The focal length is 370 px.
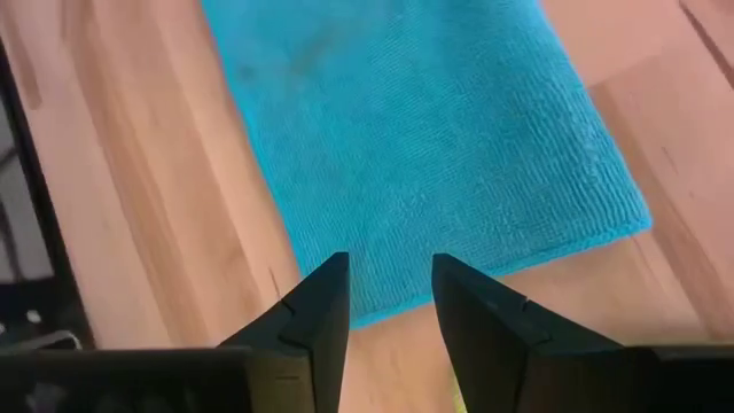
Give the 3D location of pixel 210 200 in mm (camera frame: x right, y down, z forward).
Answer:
(-89, -2, 214)

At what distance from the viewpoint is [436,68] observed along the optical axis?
6.42 inches

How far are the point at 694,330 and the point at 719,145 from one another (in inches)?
2.66

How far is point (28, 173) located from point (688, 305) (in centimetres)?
39.9

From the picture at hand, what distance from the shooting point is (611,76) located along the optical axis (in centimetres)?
14.3

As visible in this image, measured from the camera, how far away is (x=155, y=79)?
22.9 cm

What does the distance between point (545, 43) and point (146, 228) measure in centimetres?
23.9

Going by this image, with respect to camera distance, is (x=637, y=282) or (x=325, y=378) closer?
(x=325, y=378)

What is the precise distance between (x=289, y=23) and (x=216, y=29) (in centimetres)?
5.0

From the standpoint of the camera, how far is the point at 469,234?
0.516ft

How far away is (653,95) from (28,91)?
15.16 inches

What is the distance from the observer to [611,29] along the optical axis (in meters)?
0.143

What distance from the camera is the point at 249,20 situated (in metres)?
0.201

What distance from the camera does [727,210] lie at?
131 mm

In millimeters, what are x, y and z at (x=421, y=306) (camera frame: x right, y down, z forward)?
(26, 47, 171)

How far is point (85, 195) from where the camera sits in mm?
253

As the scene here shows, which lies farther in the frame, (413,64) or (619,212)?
(413,64)

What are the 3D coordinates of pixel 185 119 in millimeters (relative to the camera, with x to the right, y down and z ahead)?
(-107, -50, 220)

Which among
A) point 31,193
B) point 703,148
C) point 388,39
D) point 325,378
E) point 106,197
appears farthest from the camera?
point 31,193

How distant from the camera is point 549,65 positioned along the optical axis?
14.5cm

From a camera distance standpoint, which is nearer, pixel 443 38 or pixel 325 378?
pixel 325 378

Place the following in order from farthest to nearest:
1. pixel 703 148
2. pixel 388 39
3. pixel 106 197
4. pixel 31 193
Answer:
pixel 31 193
pixel 106 197
pixel 388 39
pixel 703 148

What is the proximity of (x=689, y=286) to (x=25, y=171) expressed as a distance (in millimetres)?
402
